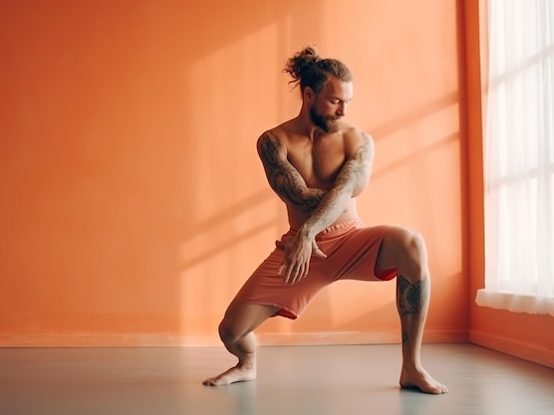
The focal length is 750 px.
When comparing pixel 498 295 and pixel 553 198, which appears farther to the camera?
pixel 498 295

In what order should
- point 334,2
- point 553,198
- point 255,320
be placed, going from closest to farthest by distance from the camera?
point 255,320 → point 553,198 → point 334,2

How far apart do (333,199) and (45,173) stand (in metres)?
2.50

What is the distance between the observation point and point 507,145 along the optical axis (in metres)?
3.93

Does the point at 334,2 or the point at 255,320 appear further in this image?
the point at 334,2

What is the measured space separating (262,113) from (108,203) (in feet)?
3.65

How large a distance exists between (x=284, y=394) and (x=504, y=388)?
0.85 meters

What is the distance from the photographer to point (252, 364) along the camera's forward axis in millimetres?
3024

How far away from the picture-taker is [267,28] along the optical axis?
4.79 m

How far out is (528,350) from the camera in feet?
12.3

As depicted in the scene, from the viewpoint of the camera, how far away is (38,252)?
15.1 ft

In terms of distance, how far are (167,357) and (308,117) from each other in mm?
1639

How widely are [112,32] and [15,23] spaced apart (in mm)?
598

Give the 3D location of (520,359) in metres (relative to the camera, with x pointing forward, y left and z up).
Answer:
(3.75, -1.23, -0.77)

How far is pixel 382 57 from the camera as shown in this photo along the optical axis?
4.81 metres

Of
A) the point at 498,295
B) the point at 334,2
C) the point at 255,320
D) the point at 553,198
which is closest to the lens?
the point at 255,320

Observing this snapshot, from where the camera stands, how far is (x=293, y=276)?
8.70 ft

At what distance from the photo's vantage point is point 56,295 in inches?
180

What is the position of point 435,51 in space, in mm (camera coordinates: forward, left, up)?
(4831, -1029, 1013)

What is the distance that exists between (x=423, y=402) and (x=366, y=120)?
8.40 feet

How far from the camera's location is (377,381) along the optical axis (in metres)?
3.01

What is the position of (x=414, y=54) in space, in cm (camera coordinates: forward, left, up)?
(482, -88, 99)

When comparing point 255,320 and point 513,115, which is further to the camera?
point 513,115
